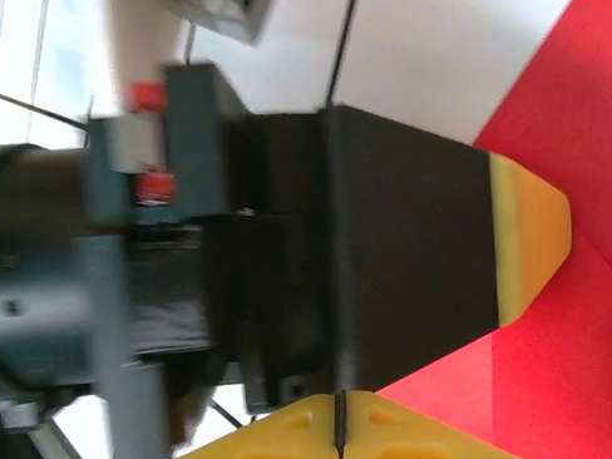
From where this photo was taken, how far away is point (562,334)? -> roughly 5.0 inches
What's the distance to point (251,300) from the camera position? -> roughly 4.0 inches
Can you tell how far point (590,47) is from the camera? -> roughly 4.9 inches
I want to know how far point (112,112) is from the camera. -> roughly 3.6 inches
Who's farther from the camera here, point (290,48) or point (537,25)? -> point (290,48)
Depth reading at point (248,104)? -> roughly 8.5 inches
